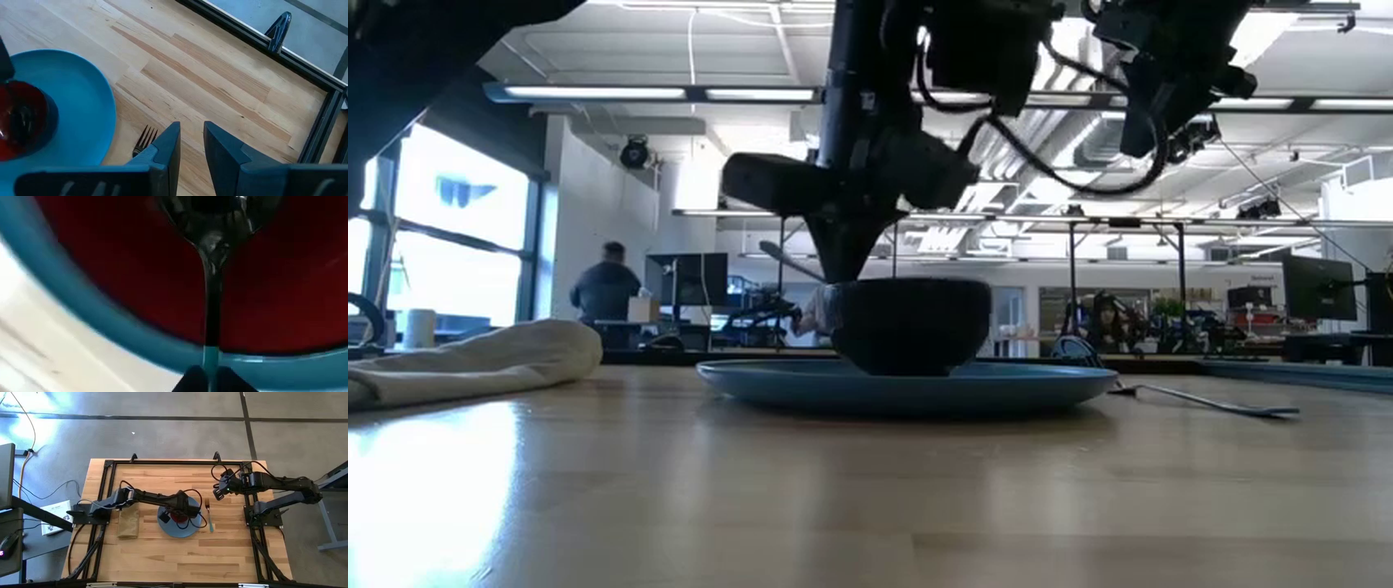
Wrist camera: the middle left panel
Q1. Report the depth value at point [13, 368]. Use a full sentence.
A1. The range from the camera to point [13, 368] is 263 millimetres.

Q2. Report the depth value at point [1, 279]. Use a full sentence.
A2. The range from the camera to point [1, 279] is 203 millimetres.

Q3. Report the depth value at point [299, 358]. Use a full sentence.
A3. The range from the camera to point [299, 358] is 159 millimetres.

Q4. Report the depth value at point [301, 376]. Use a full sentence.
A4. The range from the camera to point [301, 376] is 162 millimetres.

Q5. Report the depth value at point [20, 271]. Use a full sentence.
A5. The range from the camera to point [20, 271] is 194 millimetres.

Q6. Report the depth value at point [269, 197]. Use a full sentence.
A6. The range from the camera to point [269, 197] is 91 millimetres.

